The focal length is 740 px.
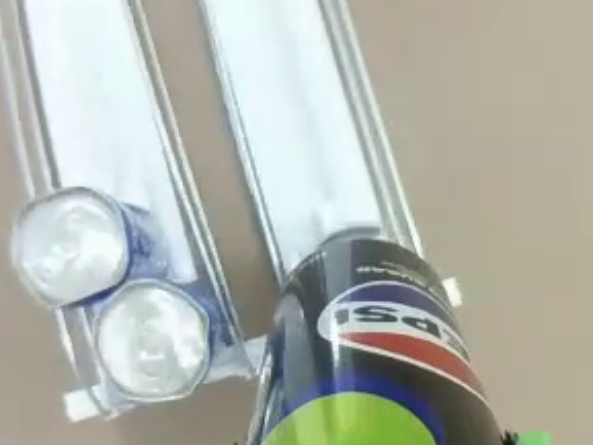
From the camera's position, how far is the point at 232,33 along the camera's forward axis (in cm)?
45.4

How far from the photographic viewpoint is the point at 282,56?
17.83 inches

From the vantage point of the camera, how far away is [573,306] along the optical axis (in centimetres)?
45.2

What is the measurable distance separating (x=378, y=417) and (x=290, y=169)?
13.15 inches

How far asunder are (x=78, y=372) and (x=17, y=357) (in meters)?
0.042

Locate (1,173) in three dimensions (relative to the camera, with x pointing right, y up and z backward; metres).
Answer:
(-0.188, 0.033, -0.448)

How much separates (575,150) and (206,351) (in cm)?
28.8

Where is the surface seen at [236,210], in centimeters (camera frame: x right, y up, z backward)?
(-3.6, 0.8, -44.7)

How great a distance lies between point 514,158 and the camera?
18.03 inches

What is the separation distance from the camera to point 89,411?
17.05 inches

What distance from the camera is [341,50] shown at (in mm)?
457

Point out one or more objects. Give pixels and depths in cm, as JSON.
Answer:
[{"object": "dark Pepsi can", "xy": [378, 400], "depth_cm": 12.4}]

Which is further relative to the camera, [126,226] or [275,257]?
[275,257]

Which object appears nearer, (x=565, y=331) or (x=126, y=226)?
(x=126, y=226)

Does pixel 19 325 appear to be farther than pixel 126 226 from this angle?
Yes

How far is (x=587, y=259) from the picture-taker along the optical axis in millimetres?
454

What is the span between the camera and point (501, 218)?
17.90 inches

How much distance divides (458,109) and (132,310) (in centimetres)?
25.6
